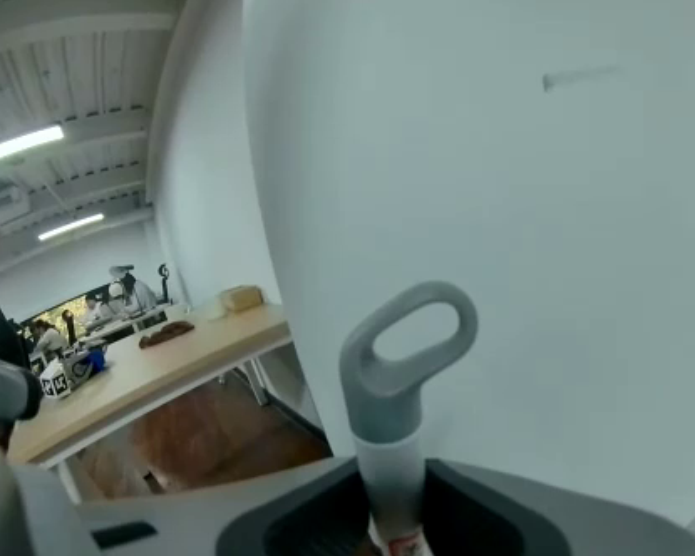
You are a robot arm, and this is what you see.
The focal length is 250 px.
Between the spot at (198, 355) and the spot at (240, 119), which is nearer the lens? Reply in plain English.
Pretty sure it's the spot at (198, 355).
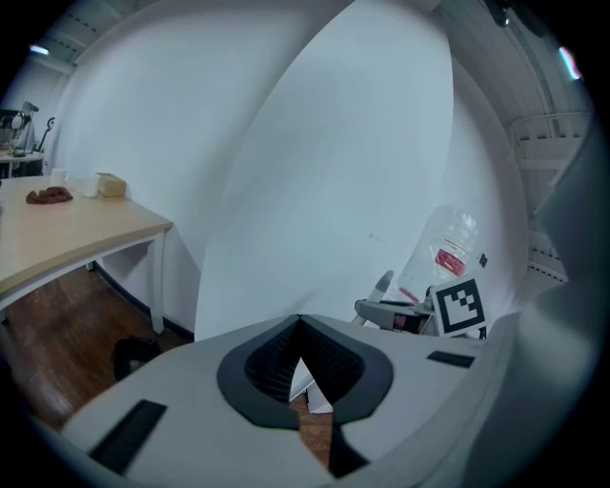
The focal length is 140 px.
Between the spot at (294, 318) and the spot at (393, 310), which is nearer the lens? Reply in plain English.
Pretty sure it's the spot at (294, 318).
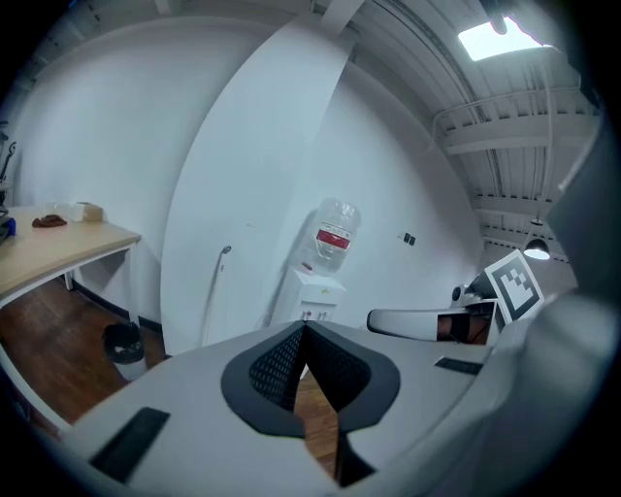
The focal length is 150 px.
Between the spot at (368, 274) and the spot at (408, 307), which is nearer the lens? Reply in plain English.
Pretty sure it's the spot at (368, 274).
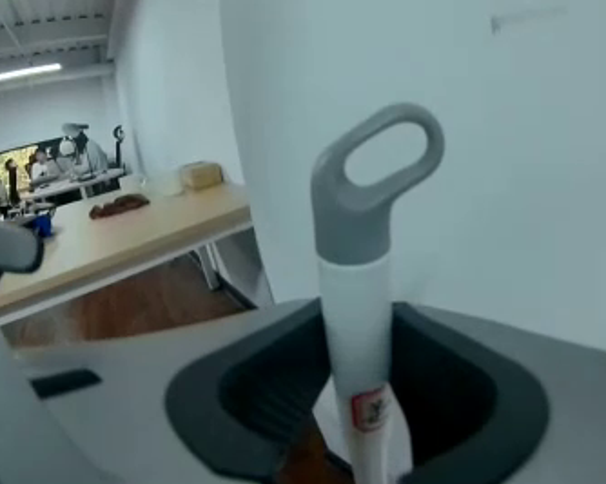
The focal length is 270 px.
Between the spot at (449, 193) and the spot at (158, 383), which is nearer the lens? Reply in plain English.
Pretty sure it's the spot at (158, 383).
